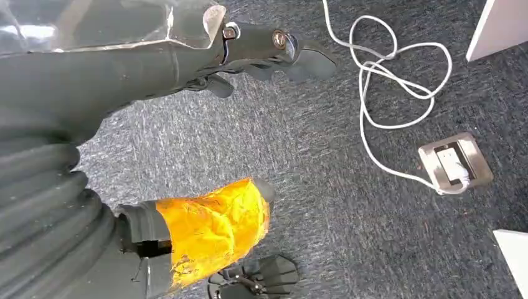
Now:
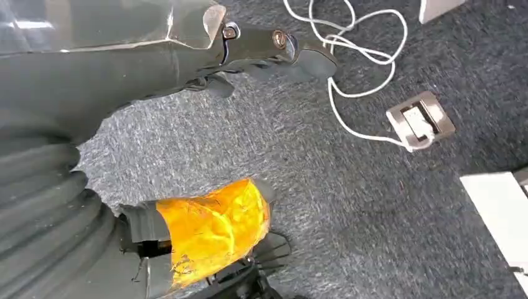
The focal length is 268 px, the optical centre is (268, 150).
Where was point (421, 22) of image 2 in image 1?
[468, 59]
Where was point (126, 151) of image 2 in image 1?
[148, 151]
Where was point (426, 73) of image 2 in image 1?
[467, 113]
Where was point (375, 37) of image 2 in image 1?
[415, 69]
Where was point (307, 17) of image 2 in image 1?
[347, 41]
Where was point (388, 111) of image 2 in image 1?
[421, 148]
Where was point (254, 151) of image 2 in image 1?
[275, 169]
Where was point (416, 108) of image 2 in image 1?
[451, 149]
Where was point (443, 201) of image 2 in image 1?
[471, 254]
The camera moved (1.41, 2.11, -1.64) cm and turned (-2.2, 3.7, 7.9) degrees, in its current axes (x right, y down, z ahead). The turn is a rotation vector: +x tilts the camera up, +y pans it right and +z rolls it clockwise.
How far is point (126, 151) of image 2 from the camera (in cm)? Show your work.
In image 1: (148, 151)
Lens distortion: small
With the camera's turn undone = (148, 151) rotated by (2.2, -3.7, -7.9) degrees = (127, 159)
Parallax in y = 159 - 151 = 8 px, too small to triangulate
Depth by eye ≈ 77.3 cm
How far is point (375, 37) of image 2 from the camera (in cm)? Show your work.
In image 1: (415, 69)
Lens distortion: small
With the camera's turn undone = (415, 69) rotated by (2.2, -3.7, -7.9) degrees = (382, 42)
Parallax in x = 382 - 375 = 7 px, too small to triangulate
Depth by eye ≈ 65.3 cm
